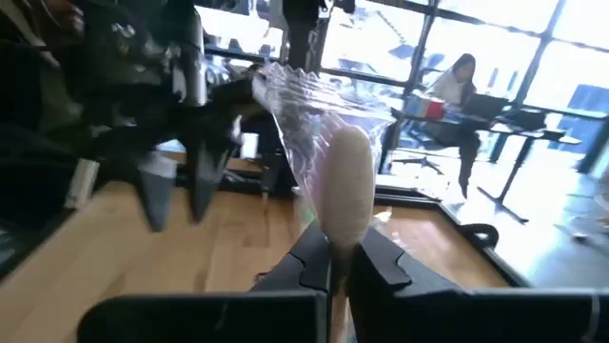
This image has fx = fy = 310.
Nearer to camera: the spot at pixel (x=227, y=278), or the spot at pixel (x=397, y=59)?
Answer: the spot at pixel (x=227, y=278)
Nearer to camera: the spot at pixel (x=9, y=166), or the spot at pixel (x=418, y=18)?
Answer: the spot at pixel (x=9, y=166)
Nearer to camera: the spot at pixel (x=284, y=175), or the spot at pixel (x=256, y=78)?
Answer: the spot at pixel (x=256, y=78)
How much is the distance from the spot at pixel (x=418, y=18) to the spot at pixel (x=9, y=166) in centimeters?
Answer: 368 cm
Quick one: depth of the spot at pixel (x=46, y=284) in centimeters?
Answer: 37 cm
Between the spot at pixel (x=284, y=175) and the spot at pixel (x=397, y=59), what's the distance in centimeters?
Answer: 325 cm
